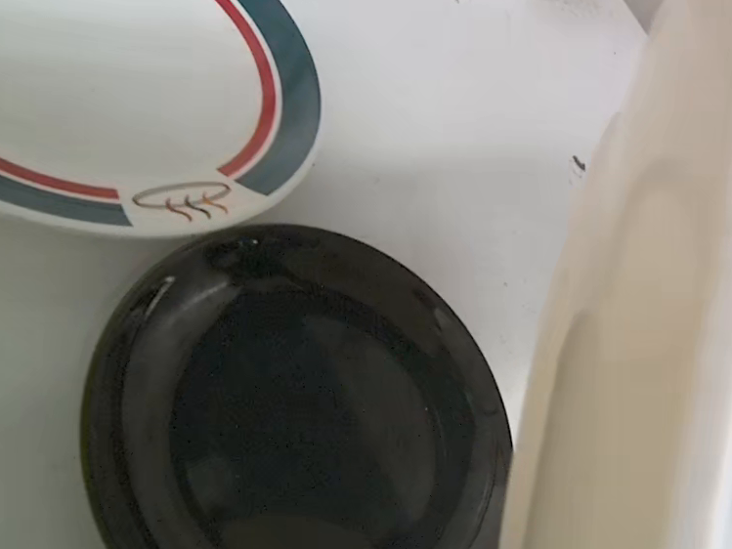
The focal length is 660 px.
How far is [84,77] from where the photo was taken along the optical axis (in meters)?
0.278

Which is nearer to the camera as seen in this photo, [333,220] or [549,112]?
[333,220]

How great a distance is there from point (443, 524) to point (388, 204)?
14.7cm

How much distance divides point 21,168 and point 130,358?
74mm

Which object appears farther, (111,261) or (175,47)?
(175,47)

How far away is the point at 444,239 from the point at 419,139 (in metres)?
0.063

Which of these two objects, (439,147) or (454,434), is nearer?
(454,434)

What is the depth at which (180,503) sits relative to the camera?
20.7 cm

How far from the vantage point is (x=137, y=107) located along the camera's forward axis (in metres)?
0.282

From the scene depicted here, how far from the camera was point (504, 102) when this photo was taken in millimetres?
430

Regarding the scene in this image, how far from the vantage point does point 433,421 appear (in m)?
0.266

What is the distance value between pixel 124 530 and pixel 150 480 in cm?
1.5

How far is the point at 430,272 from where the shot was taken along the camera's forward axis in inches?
12.49

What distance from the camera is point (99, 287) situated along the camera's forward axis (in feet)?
0.798

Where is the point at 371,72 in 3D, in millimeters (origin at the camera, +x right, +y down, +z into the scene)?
(7, -104, 375)

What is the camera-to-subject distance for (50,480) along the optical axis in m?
0.207

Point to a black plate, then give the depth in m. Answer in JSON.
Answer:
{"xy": [298, 455], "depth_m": 0.237}

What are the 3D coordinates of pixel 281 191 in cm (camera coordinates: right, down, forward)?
(-3.0, -3.1, 27.8)
